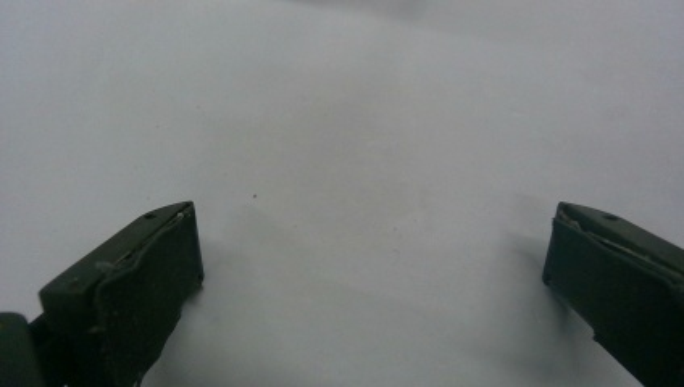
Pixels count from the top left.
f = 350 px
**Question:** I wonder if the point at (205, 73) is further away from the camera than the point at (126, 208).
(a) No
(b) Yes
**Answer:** b

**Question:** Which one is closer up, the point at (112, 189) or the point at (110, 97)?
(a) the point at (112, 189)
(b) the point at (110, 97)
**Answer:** a

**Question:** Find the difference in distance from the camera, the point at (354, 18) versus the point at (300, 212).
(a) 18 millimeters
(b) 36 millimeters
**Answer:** b

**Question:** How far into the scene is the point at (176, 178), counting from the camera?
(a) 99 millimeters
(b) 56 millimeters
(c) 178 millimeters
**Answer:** a

